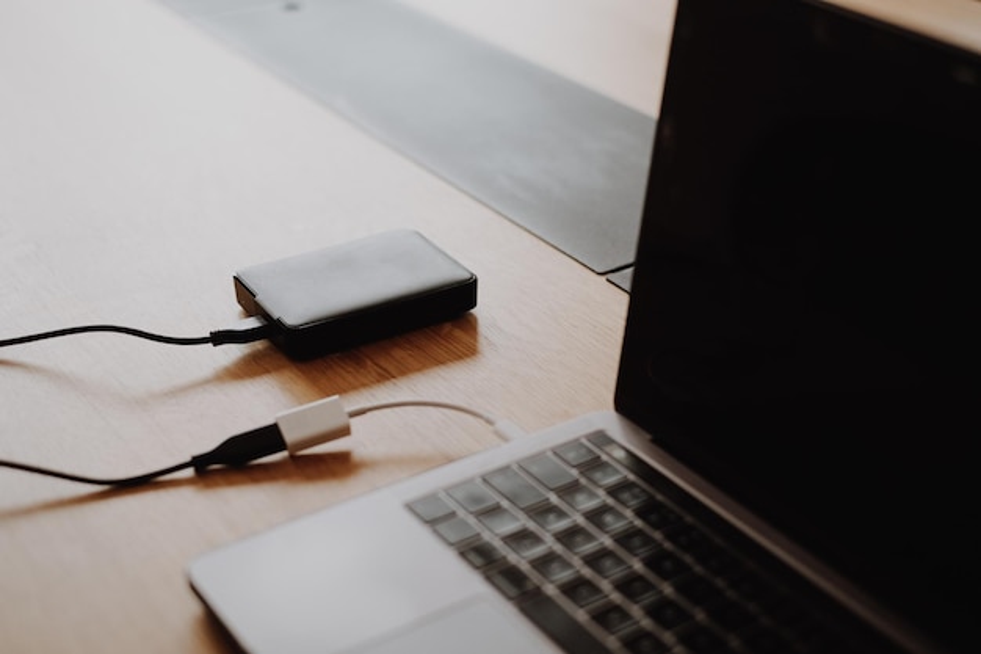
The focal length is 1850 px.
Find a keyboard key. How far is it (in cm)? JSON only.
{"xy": [514, 488], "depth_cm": 78.8}
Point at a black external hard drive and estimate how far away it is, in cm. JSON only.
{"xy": [356, 292], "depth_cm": 91.2}
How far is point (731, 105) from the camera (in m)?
0.759
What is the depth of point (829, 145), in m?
0.728
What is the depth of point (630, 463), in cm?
80.3
